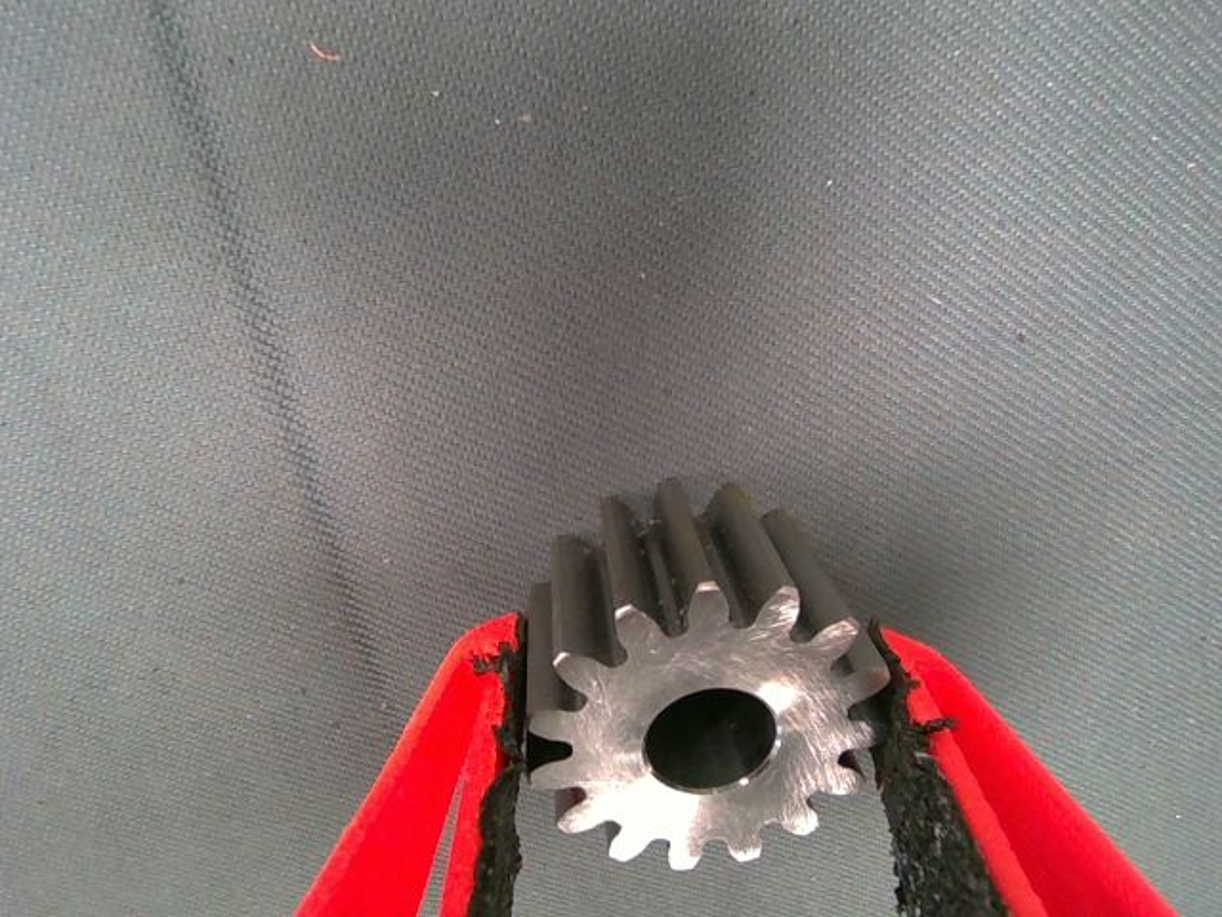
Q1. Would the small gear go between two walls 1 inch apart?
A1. no

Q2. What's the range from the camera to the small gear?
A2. 3.5 inches

